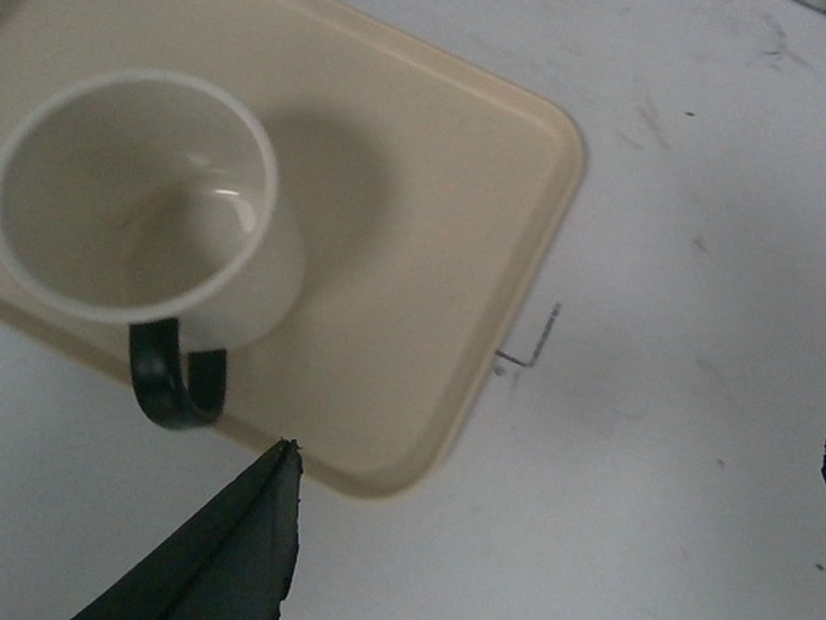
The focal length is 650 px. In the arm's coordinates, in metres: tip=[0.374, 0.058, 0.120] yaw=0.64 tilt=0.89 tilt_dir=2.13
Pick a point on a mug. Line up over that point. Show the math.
Mug: pixel (141, 215)
Spot straight below the gripper: (450, 506)
Error right in the image ≈ -0.151 m
Error up in the image ≈ 0.125 m
Image right, in the arm's axes = (cos(yaw), sin(yaw)) = (cos(0.64), sin(0.64)) = (0.802, 0.597)
Image up, in the arm's axes = (-sin(yaw), cos(yaw)) = (-0.597, 0.802)
Move = error right × image right + error up × image up = -0.151 × (0.802, 0.597) + 0.125 × (-0.597, 0.802) = (-0.196, 0.010) m
Target = tip + move = (0.374, 0.058) + (-0.196, 0.010) = (0.178, 0.068) m
Distance to move = √((-0.196)² + 0.010²) = 0.196 m
Already lined up (within 0.02 m)? 0.196 ≥ 0.02, so no
